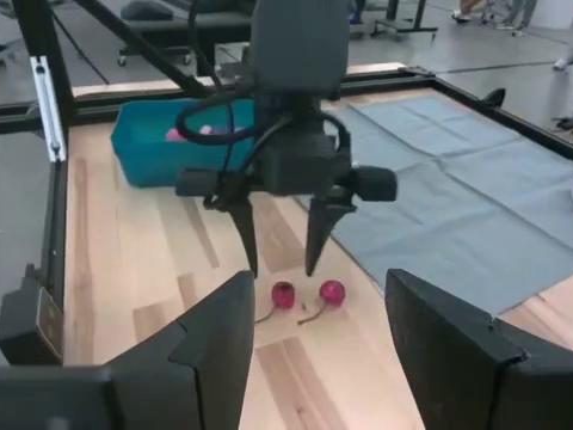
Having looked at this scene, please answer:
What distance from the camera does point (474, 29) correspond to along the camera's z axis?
17.132ft

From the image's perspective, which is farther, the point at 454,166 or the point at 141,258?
the point at 454,166

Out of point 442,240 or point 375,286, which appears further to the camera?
point 442,240

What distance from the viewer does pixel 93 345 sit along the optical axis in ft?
1.00

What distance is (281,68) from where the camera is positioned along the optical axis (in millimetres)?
236

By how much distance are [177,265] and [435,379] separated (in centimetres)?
33.5

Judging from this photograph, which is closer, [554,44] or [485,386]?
[485,386]

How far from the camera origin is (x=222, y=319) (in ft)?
0.24

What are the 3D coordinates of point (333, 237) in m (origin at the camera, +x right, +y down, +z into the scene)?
(0.052, 0.025, 0.432)

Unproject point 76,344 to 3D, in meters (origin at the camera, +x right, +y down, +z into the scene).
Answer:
(-0.168, 0.104, 0.306)

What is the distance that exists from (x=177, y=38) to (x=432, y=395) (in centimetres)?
104.1

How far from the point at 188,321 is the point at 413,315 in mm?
49

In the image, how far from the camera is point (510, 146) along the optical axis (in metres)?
0.64

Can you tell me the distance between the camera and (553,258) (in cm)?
42.4

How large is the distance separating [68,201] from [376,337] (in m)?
0.38

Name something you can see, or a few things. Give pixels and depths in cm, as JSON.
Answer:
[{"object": "wooden bench", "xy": [176, 298], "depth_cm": 35.1}]

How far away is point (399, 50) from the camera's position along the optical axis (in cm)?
427.2

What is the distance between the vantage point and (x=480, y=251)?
0.43 metres
